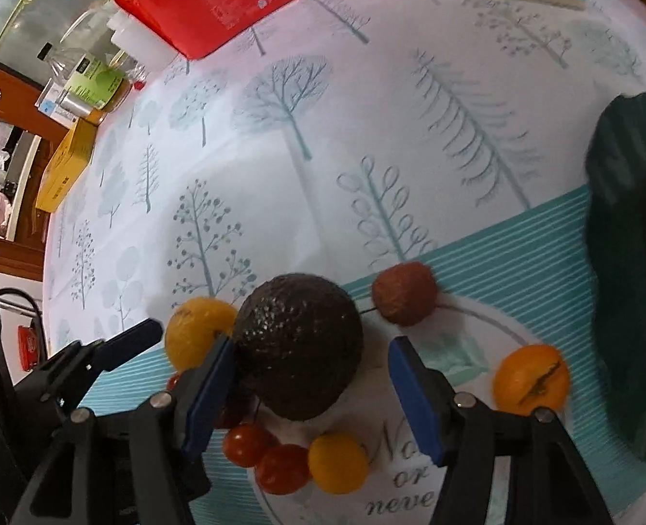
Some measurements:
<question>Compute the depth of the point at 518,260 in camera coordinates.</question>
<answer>5.1 inches</answer>
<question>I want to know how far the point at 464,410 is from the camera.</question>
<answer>2.8 inches</answer>
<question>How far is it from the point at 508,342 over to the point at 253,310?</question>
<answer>4.9 inches</answer>
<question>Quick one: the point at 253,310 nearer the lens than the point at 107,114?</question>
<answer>Yes</answer>
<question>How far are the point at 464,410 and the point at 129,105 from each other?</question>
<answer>20.3 inches</answer>
